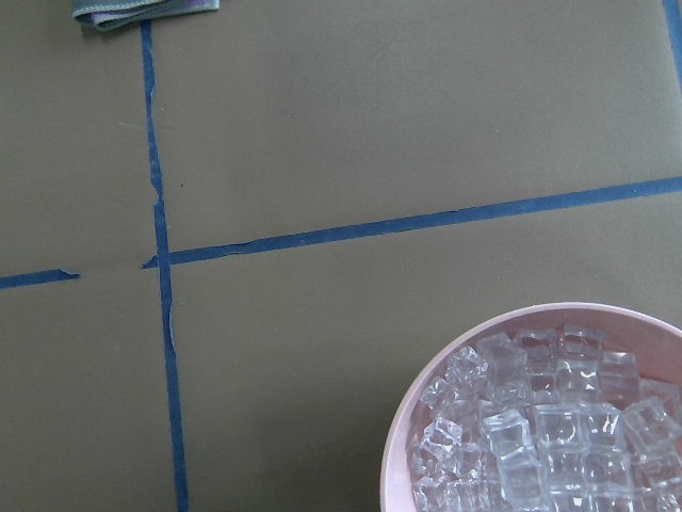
Along the camera's viewing axis, the spot at pixel 293,19 is 40.0 cm out.
In camera coordinates, the spot at pixel 341,405 has a depth of 36.7 cm.
The range from the camera to the spot at pixel 331,494 is 36.2 cm.
The spot at pixel 226,256 appears at a camera distance of 39.0 cm.
The real-world distance between the spot at pixel 226,256 and the spot at pixel 453,185 is approximately 18.4 cm.
Measured point to point, the spot at pixel 341,405 and the spot at pixel 431,285 are 11.2 cm apart.
Comparing the spot at pixel 431,285 and the spot at pixel 2,208, the more distant object is the spot at pixel 2,208.
